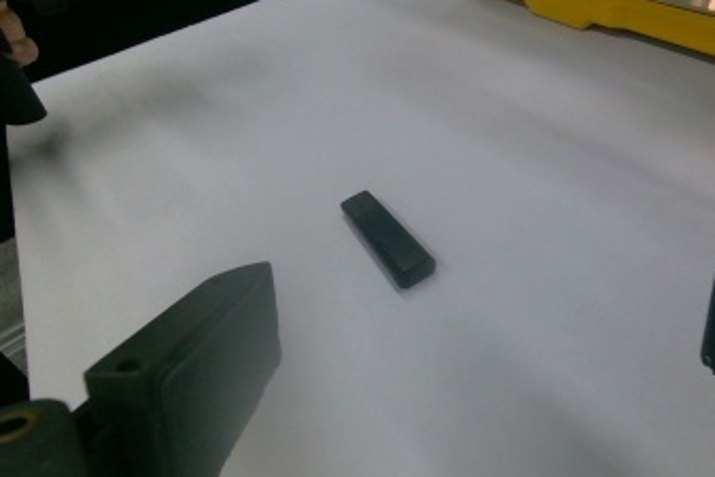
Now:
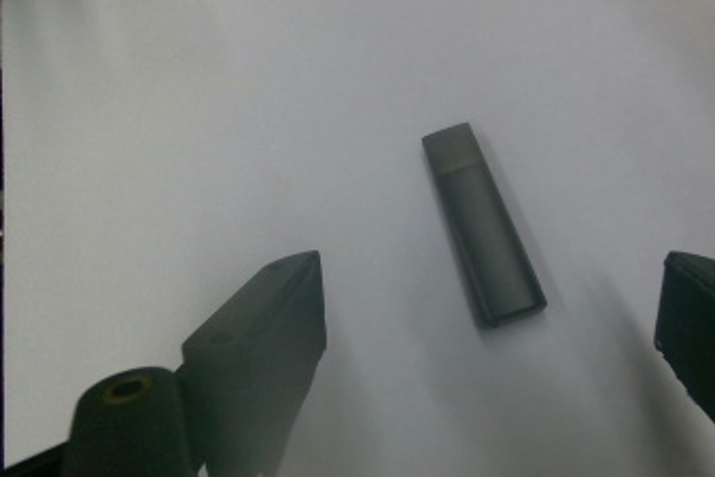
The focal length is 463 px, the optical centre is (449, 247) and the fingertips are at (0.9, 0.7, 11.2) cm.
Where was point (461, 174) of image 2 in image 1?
[367, 213]
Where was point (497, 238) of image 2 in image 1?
[396, 236]
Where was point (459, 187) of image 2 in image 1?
[368, 219]
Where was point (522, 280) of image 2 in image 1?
[415, 250]
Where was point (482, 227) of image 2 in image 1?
[386, 233]
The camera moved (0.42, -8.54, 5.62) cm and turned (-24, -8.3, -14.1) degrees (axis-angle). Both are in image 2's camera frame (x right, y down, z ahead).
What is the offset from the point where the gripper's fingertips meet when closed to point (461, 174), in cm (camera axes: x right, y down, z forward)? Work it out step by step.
In image 1: (367, 213)
Lens distortion: small
With the camera's turn undone = (367, 213) rotated by (24, 8.3, 14.1) degrees = (467, -11)
Parallax in y = -11 - 174 = -185 px
Pixels from centre = -11 - 247 = -258 px
Depth = (focal length · move down - pixels from centre · move ahead) / parallax = (463 · (-8.54) - (-258) · 5.62) / (-185) = (-3954.02 - (-1449.96)) / (-185) = -2504.06 / (-185) = 13.5 cm
Right of the camera = (x - centre x) · depth / focal length = (461 - 449) · 13.5 / 463 = 0.3 cm
Down from the camera = (y - centre y) · depth / focal length = (174 - 247) · 13.5 / 463 = -2.1 cm
From the fingertips = (right, down, depth) - fingertips = (0.3, -2.1, 13.5) - (0.9, 0.7, 11.2) = (-0.6, -2.8, 2.3) cm
Between the fingers? no
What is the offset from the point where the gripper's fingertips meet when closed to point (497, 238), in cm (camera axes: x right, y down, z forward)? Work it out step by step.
In image 1: (396, 236)
Lens distortion: small
With the camera's turn undone = (396, 236) rotated by (24, 8.3, 14.1) degrees = (492, 24)
Parallax in y = 24 - 238 = -214 px
Pixels from centre = 24 - 247 = -223 px
Depth = (focal length · move down - pixels from centre · move ahead) / parallax = (463 · (-8.54) - (-223) · 5.62) / (-214) = (-3954.02 - (-1253.26)) / (-214) = -2700.76 / (-214) = 12.6 cm
Right of the camera = (x - centre x) · depth / focal length = (497 - 449) · 12.6 / 463 = 1.3 cm
Down from the camera = (y - centre y) · depth / focal length = (238 - 247) · 12.6 / 463 = -0.2 cm
From the fingertips = (right, down, depth) - fingertips = (1.3, -0.2, 12.6) - (0.9, 0.7, 11.2) = (0.4, -0.9, 1.4) cm
Between the fingers? no
